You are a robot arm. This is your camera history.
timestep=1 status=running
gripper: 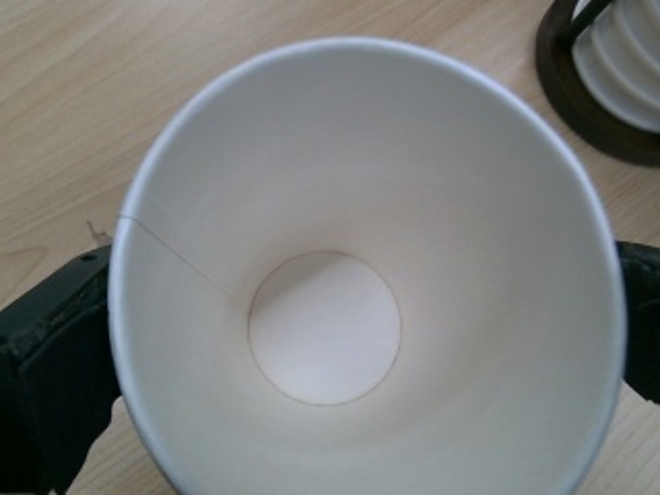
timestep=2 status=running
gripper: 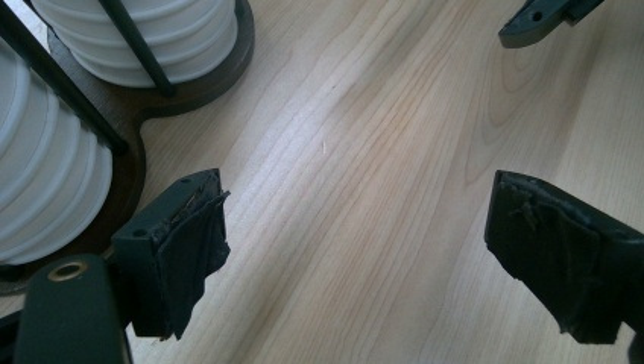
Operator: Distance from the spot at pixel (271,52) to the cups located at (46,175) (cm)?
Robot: Estimated: 13.2 cm.
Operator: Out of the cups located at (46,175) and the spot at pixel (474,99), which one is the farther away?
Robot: The spot at pixel (474,99) is further away.
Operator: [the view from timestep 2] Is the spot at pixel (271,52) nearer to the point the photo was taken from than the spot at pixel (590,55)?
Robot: Yes
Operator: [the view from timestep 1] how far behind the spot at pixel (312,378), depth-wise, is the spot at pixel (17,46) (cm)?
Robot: The gap is 3.7 cm.
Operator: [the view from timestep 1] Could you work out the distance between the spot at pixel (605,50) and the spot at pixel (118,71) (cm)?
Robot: Straight line: 21.1 cm.
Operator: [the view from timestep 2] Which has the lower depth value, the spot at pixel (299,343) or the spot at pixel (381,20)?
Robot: The spot at pixel (299,343) is the nearer one.
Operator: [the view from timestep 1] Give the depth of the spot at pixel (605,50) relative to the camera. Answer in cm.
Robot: I'd estimate 18.7 cm.
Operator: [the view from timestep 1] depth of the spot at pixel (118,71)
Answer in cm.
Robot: I'd estimate 20.0 cm.
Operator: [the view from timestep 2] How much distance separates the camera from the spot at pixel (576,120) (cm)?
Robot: Around 21.1 cm.
